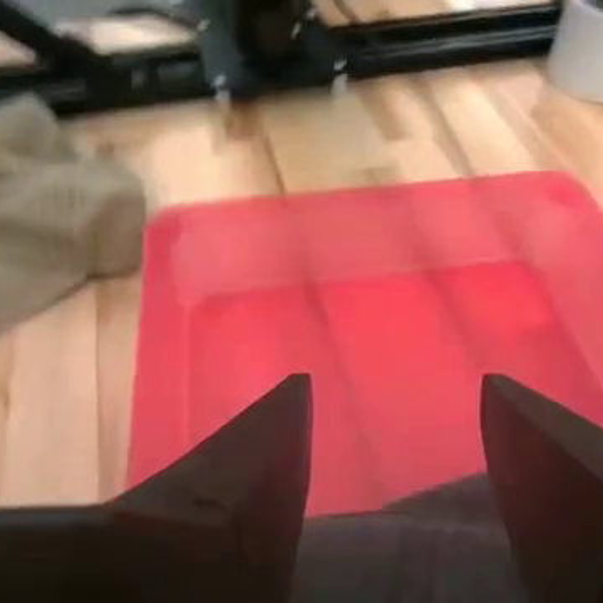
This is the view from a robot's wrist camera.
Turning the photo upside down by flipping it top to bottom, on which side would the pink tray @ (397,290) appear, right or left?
Right
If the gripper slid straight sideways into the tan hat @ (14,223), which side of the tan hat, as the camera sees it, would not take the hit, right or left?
Left
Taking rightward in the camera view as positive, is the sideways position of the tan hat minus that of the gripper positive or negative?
Negative
